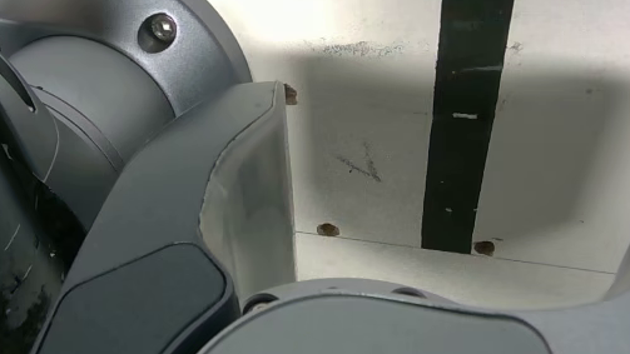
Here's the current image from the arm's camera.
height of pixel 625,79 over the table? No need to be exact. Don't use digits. Zero centimetres
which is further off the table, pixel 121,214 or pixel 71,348 Pixel 71,348
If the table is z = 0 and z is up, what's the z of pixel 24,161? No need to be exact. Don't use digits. Eight centimetres
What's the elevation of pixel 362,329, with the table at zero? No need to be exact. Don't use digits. Eleven centimetres
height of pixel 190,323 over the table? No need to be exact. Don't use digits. Twelve centimetres
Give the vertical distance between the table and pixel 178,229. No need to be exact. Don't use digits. Ten centimetres
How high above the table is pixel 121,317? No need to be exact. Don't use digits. Twelve centimetres
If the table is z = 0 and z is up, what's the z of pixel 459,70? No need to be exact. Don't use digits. Zero centimetres
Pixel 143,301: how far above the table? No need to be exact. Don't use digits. Eleven centimetres
